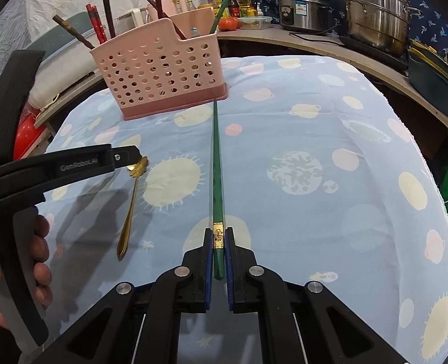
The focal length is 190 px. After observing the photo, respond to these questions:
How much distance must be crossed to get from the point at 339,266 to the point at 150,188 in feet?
0.60

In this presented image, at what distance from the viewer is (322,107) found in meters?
0.21

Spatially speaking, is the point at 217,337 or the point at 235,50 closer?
the point at 217,337

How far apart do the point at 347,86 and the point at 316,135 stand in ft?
0.54

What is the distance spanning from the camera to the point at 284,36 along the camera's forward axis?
53.0 centimetres

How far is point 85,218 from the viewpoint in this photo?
171 mm

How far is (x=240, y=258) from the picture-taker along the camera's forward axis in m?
0.09

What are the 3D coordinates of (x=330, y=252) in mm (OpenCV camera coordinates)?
(77, 50, 113)

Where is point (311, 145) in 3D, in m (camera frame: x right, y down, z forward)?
(0.090, -0.038, 0.178)

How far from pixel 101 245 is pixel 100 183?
87 millimetres

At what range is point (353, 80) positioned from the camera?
0.825ft

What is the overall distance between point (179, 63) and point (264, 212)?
0.729ft

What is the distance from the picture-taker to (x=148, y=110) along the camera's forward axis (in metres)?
0.27

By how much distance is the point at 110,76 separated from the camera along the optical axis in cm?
22.2

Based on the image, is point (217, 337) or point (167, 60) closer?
point (217, 337)

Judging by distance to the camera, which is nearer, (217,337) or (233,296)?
(233,296)

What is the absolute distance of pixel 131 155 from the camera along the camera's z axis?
0.554 feet
